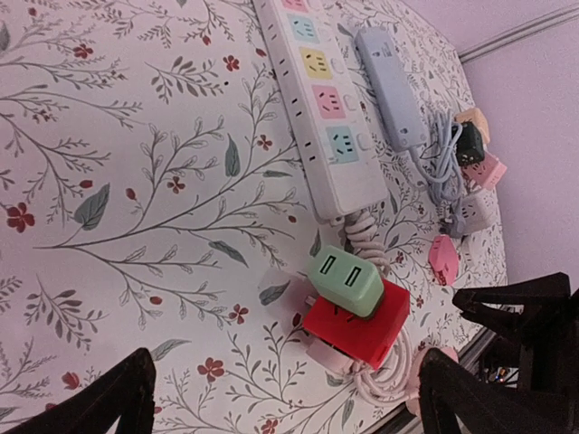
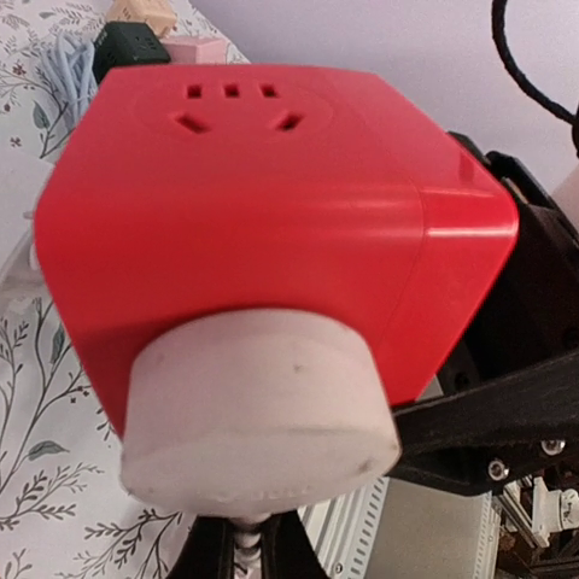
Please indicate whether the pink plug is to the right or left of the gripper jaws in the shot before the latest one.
right
